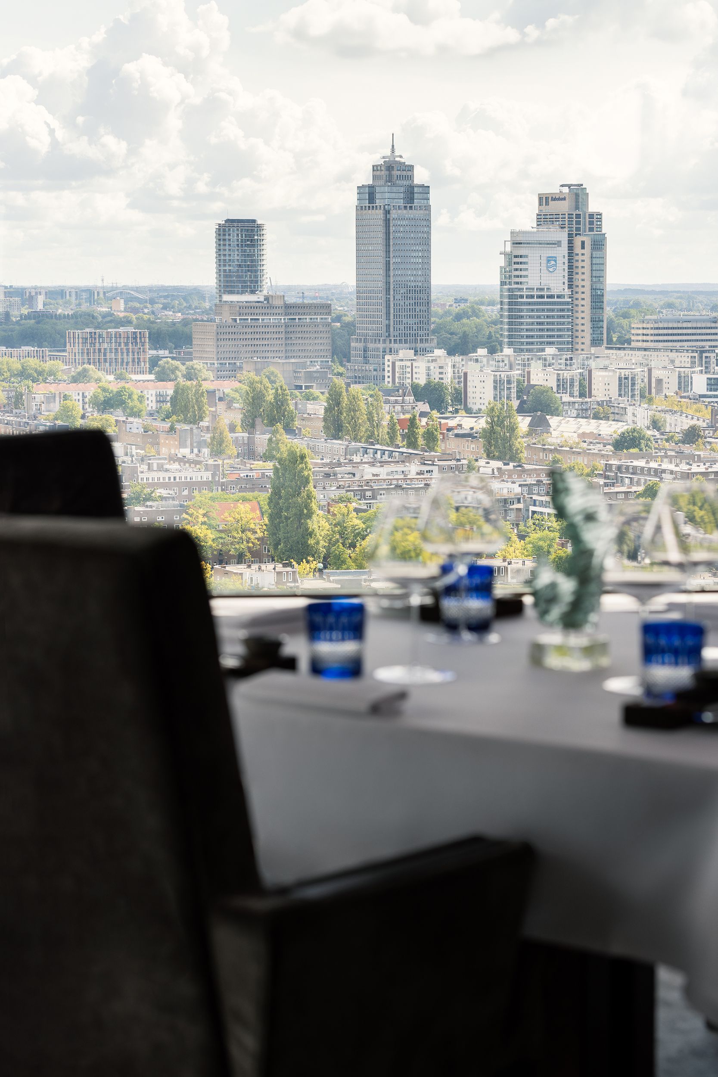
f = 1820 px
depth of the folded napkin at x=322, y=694 About 2.14 m.
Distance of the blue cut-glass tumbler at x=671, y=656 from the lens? About 2.14 m.
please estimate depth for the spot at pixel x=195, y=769 About 2.07 m.
